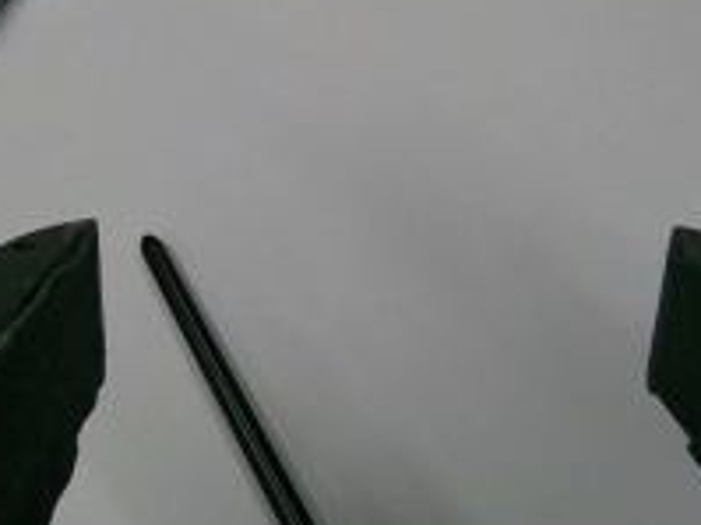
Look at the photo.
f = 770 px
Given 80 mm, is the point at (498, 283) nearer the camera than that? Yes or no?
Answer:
no
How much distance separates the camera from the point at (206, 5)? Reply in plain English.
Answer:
It's about 240 mm away.
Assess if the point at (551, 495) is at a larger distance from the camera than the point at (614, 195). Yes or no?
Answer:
no
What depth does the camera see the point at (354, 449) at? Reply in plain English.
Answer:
The point at (354, 449) sits about 156 mm away.
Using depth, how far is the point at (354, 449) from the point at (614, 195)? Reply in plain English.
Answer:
Just about 87 mm.
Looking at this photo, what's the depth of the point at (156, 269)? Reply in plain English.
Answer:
Close to 182 mm.
